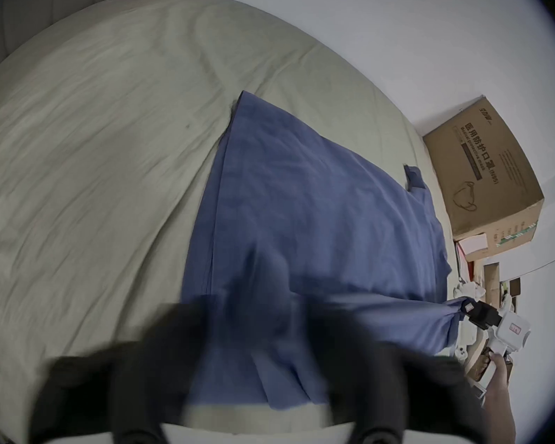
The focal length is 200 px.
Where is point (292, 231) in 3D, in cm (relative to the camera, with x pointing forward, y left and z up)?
(17.7, -1.4, -0.9)

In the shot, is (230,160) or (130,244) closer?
(130,244)

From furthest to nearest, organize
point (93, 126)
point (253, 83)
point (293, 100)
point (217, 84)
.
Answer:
point (293, 100)
point (253, 83)
point (217, 84)
point (93, 126)

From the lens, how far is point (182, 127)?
0.166 m

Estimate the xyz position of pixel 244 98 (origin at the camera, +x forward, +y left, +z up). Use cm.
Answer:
(21.3, 3.8, 15.2)

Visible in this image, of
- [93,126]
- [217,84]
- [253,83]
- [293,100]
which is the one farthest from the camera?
[293,100]

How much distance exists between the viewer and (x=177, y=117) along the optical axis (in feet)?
0.547

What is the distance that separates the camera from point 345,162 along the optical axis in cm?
25.8

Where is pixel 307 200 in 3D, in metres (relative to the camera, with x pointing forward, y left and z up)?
(0.205, -0.031, 0.023)

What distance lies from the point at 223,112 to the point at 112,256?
18.4cm

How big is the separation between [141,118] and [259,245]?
0.168 meters

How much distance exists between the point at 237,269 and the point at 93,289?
11.2 cm

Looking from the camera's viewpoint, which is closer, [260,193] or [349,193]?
[260,193]

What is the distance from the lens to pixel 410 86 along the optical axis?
650 mm

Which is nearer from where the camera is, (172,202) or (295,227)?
(172,202)

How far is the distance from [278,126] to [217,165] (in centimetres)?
9.3

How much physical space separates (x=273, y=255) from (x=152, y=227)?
0.098 metres

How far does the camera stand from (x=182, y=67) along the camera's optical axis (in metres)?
0.189

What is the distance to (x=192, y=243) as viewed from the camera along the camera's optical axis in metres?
0.142

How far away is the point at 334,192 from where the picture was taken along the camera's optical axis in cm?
23.1

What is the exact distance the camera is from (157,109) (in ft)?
0.515

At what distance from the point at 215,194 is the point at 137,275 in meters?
0.092

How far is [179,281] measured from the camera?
130 mm
